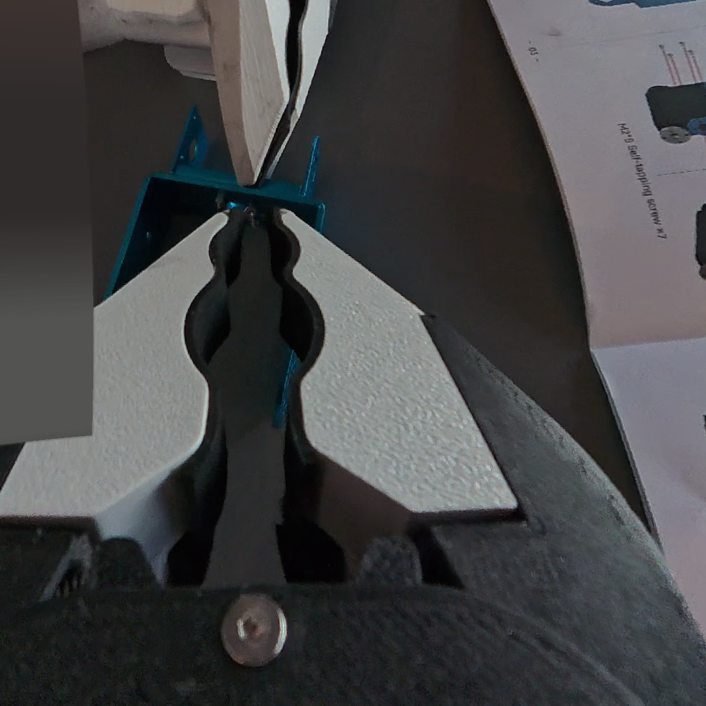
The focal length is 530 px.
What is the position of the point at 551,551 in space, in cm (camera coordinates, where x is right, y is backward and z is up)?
(2.1, -7.0, -2.1)

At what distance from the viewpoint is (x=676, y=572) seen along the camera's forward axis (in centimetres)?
16.2

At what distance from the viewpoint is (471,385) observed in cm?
8.8

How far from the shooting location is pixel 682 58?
0.182 metres

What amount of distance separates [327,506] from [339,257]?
5.4 centimetres

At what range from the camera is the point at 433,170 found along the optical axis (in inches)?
7.08

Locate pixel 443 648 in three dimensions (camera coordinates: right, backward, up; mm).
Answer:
(7, -57, -26)

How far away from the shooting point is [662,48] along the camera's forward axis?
18.4 centimetres

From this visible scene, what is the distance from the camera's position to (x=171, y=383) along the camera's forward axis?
3.16 inches

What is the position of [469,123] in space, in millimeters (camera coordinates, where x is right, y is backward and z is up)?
(39, -184, 82)

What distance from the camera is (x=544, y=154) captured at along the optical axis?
183mm

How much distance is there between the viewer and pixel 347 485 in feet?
0.238

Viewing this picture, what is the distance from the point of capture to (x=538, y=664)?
57 millimetres
